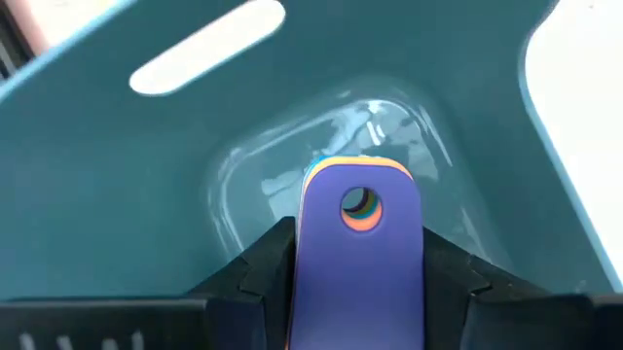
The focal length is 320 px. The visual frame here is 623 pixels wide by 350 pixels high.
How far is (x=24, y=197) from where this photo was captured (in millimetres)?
103

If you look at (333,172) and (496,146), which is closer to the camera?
(333,172)

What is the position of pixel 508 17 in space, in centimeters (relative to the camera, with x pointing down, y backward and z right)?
(-5.1, -9.9, 6.2)

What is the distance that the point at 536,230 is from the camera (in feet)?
0.426

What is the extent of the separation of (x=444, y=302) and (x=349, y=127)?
0.131 metres

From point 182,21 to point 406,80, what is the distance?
0.388 feet

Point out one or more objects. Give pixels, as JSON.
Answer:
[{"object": "nested measuring cups", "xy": [359, 208]}]

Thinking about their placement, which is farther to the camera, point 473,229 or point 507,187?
point 473,229

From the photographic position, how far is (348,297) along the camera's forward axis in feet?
0.261

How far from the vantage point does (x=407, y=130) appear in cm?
17.9

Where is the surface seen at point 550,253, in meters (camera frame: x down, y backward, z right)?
(0.031, -0.127, 0.096)

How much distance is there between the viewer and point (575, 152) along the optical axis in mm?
165

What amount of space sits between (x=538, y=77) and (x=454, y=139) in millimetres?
56

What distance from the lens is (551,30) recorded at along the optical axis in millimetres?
164

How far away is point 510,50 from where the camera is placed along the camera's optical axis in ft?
0.344

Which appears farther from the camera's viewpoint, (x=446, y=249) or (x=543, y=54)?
(x=543, y=54)

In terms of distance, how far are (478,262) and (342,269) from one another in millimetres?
32

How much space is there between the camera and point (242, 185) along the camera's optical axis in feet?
0.657
